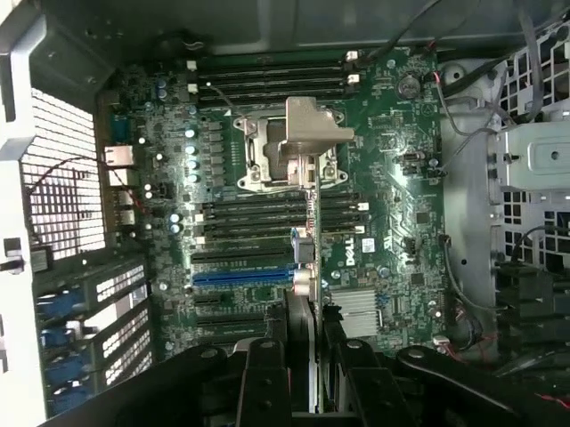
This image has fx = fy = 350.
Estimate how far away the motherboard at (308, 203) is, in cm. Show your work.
Actual span ≈ 28.6 cm
Edges: (134, 210), (442, 199)
Apparent span = √((442 − 134)² + (210 − 199)²) = 308 px
Depth = focal length × actual span / apparent span = 350 × 28.6 / 308 = 32.5 cm
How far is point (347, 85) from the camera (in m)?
0.308
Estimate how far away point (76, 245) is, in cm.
24.9
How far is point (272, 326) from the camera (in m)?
0.130
